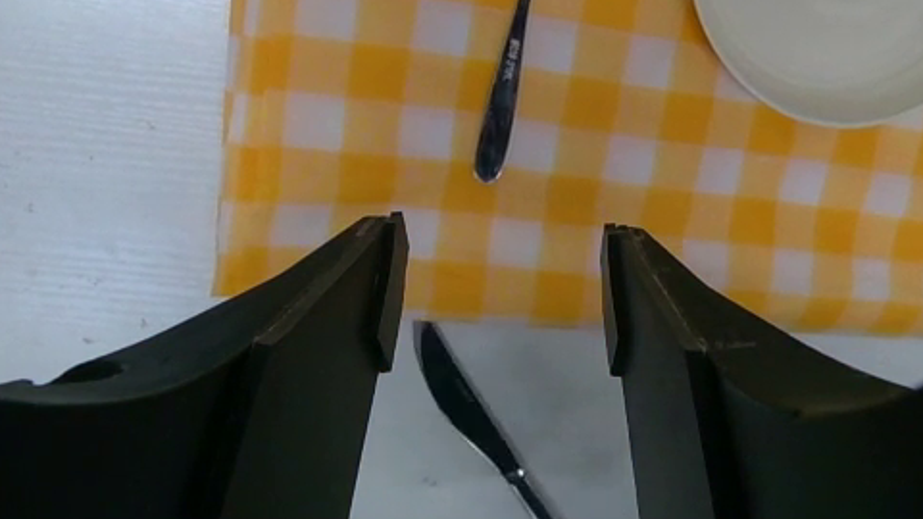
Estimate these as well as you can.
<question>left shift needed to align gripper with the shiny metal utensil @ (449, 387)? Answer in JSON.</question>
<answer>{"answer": true}</answer>
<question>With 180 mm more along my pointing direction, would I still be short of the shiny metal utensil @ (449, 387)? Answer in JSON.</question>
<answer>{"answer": false}</answer>
